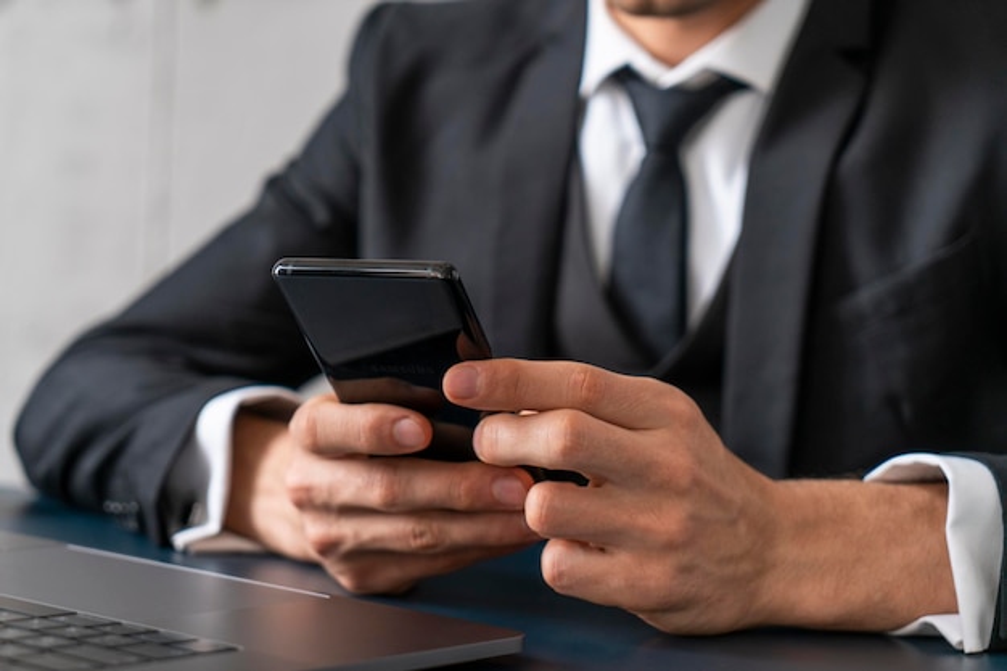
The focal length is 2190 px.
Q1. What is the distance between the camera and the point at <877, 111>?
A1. approx. 113.3cm

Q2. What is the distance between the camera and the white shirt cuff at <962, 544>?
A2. approx. 86.2cm

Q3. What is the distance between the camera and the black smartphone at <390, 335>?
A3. approx. 80.7cm

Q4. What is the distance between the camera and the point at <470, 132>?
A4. approx. 125.0cm

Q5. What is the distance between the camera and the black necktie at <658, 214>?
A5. approx. 117.3cm

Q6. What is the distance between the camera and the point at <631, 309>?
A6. approx. 118.0cm

